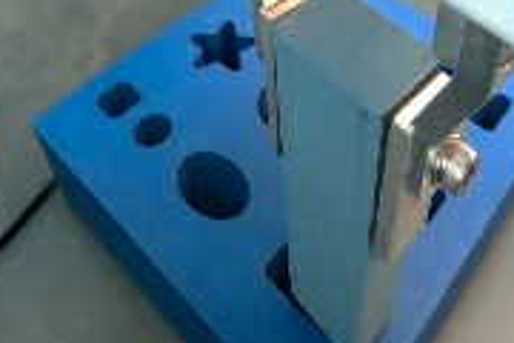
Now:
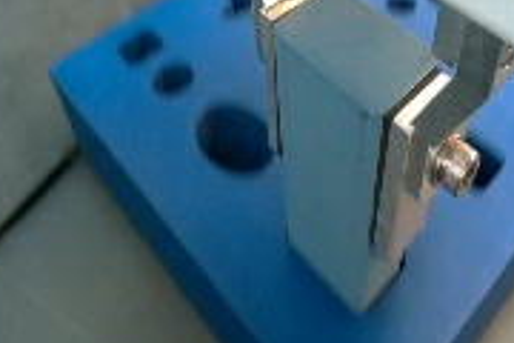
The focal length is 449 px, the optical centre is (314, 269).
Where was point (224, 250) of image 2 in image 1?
[209, 286]
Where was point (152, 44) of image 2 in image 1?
[130, 95]
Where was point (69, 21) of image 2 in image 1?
[45, 70]
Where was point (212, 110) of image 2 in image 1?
[192, 158]
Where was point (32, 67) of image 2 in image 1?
[12, 115]
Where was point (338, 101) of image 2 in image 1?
moved
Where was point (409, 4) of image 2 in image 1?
hidden
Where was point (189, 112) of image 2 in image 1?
[170, 161]
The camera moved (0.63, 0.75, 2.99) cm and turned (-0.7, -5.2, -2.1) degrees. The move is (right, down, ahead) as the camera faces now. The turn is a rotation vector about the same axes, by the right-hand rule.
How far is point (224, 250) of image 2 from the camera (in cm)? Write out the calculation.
In image 1: (209, 286)
Lens distortion: small
Corrected for the turn = (209, 286) rotated by (0.7, 5.2, 2.1) degrees = (251, 277)
Parallax in x = 251 - 224 = 27 px
Pixels from centre = 251 - 314 = -63 px
Depth = (focal length · move right - pixels from centre · move ahead) / parallax = (449 · 0.63 - (-63) · 2.99) / 27 = (282.87 - (-188.37)) / 27 = 471.24 / 27 = 17.5 cm
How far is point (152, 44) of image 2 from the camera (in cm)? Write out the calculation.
In image 1: (130, 95)
Lens distortion: small, but non-square pixels can throw off triangulation
Depth by eye ≈ 25.1 cm
